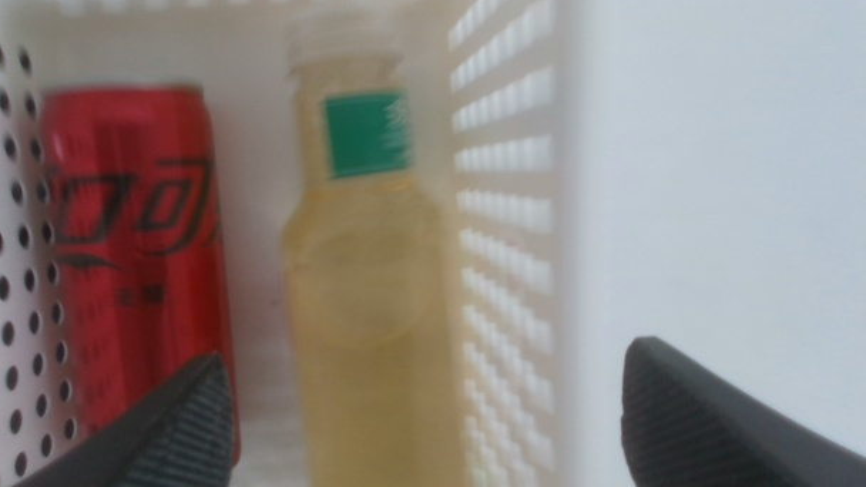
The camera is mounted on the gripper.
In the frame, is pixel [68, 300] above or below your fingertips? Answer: Above
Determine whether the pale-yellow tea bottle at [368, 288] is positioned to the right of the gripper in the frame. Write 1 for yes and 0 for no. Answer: 0
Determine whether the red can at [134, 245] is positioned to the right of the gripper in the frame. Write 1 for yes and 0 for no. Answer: 0
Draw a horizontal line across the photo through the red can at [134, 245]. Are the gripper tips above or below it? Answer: Below
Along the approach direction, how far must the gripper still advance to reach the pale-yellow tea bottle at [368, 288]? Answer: About 8.7 centimeters
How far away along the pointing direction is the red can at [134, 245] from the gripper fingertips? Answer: About 8.8 centimeters
